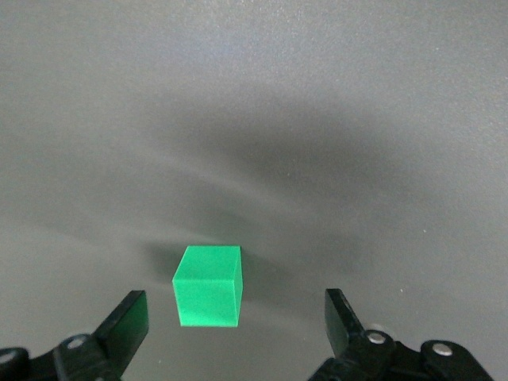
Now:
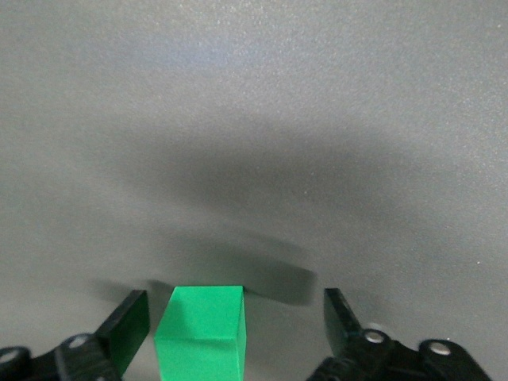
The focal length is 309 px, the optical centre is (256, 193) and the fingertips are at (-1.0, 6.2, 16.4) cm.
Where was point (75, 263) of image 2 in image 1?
[104, 219]
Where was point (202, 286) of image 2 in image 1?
[208, 246]
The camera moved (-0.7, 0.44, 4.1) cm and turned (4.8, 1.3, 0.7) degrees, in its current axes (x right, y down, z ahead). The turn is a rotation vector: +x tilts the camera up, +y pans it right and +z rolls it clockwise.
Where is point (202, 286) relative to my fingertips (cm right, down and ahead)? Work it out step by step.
In image 1: (208, 246)
Lens distortion: small
Without the rotation = (208, 246) rotated by (-4.8, -1.3, -0.7) degrees = (201, 274)
Parallax in y = 274 − 286 = -12 px
Pixels from centre = 274 − 193 = 81 px
Depth = (focal length × move down − pixels from centre × move ahead) / parallax = (309 × 0.44 − 81 × 4.1) / (-12) = (135.96 − 332.1) / (-12) = -196.14 / (-12) = 16.3 cm
Right of the camera = (x − centre x) × depth / focal length = (202 − 256) × 16.3 / 309 = -2.8 cm
Down from the camera = (y − centre y) × depth / focal length = (286 − 193) × 16.3 / 309 = 4.9 cm
From the fingertips = (right, down, depth) − fingertips = (-2.8, 4.9, 16.3) − (-1.0, 6.2, 16.4) = (-1.8, -1.3, -0.1) cm
Between the fingers? maybe
